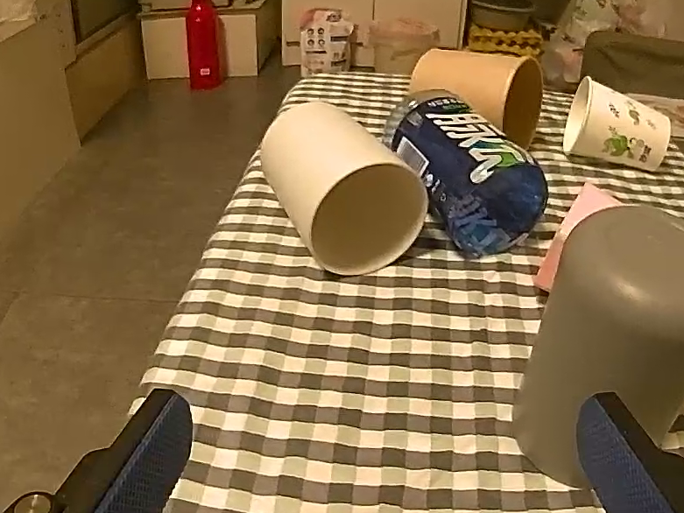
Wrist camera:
From where the picture was taken, the brown paper cup at x=502, y=87 is about 37.6 centimetres away.
The blue bottle is roughly 5.7 centimetres across.
The white cup at x=609, y=127 sits 40.4 centimetres from the camera.
